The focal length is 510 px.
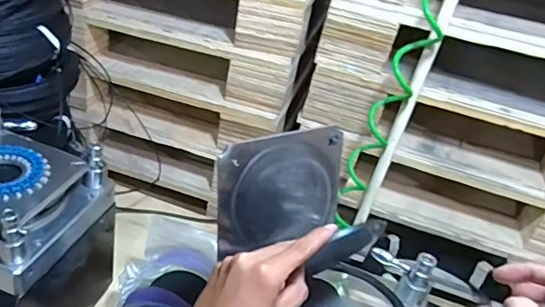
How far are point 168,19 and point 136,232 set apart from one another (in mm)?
450

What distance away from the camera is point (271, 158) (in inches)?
22.42

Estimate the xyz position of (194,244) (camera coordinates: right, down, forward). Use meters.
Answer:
(-0.124, 0.143, 0.773)

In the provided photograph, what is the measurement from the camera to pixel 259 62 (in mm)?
1012

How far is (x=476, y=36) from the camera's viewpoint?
0.877m

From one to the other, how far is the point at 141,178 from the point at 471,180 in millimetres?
729

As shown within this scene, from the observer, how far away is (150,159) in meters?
1.232

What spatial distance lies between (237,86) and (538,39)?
51.1 centimetres

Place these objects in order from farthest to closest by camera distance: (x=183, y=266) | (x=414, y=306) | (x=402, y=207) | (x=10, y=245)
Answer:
(x=402, y=207), (x=183, y=266), (x=414, y=306), (x=10, y=245)

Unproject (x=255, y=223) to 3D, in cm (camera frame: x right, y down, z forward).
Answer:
(-2.2, 8.1, 58.1)

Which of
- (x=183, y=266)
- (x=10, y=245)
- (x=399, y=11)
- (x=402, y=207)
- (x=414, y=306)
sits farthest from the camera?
(x=402, y=207)

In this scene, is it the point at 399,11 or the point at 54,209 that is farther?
the point at 399,11

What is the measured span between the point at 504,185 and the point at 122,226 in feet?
2.360

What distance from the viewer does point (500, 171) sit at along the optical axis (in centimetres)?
100.0

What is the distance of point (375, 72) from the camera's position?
0.954m

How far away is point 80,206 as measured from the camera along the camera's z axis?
657mm

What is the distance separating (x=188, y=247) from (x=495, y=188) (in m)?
0.571

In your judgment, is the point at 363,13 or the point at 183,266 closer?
the point at 183,266

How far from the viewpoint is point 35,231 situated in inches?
23.23

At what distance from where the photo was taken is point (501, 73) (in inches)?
42.86

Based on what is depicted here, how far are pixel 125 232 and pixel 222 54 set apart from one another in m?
0.405

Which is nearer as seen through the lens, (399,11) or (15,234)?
(15,234)

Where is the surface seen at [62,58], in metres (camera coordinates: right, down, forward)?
(-0.417, -0.188, 0.964)
